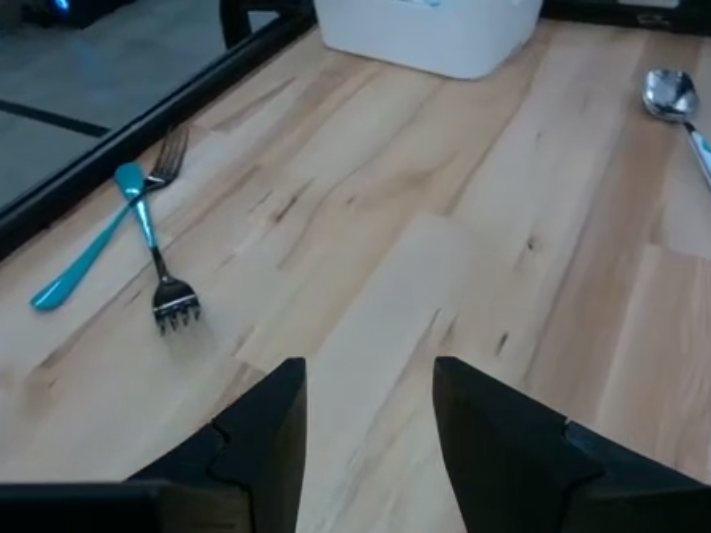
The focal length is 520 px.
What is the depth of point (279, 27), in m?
0.524
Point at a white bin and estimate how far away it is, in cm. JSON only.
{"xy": [450, 38], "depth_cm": 42.1}
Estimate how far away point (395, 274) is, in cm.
30.3
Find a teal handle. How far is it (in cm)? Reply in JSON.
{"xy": [48, 301], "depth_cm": 31.1}
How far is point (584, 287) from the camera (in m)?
0.283
